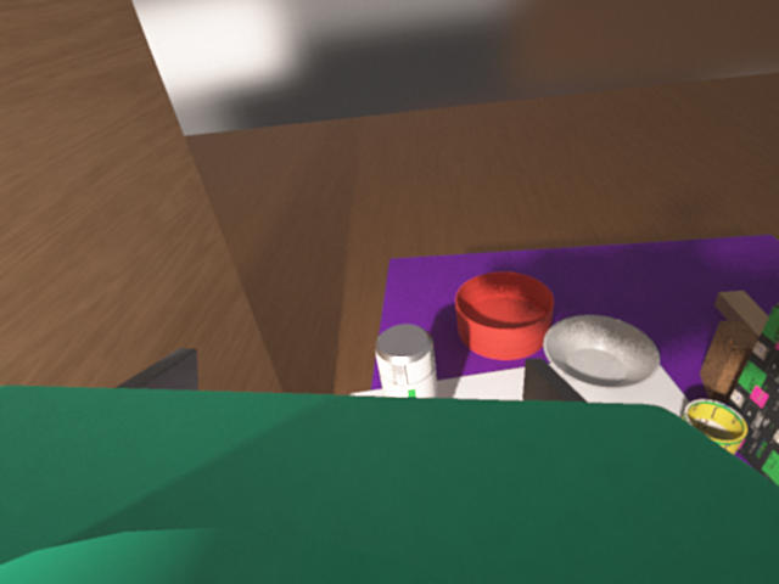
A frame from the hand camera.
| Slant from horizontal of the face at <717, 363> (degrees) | 90 |
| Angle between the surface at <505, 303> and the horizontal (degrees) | 2 |
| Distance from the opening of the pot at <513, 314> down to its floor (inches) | 1.7 |
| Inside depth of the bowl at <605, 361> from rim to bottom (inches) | 1.1 |
